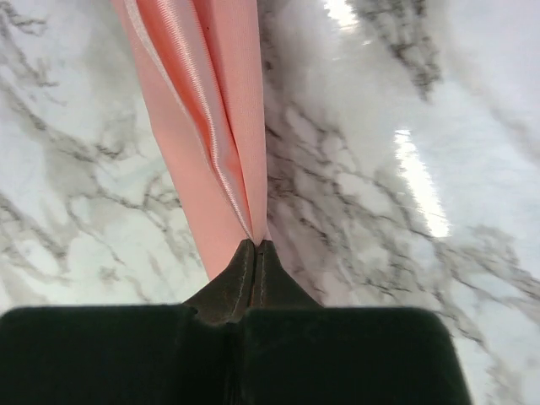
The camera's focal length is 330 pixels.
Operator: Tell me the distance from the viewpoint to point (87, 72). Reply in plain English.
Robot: Point (87, 72) sits 18.6 centimetres from the camera.
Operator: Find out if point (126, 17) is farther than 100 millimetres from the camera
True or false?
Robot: true
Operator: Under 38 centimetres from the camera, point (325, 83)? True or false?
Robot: true
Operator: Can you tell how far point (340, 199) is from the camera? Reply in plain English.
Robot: Relative to the camera, point (340, 199) sits at a depth of 18.3 centimetres.
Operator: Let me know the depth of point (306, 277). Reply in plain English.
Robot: The depth of point (306, 277) is 20.7 centimetres.
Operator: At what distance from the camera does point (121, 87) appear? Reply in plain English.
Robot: Measured from the camera, point (121, 87) is 18.5 centimetres away.
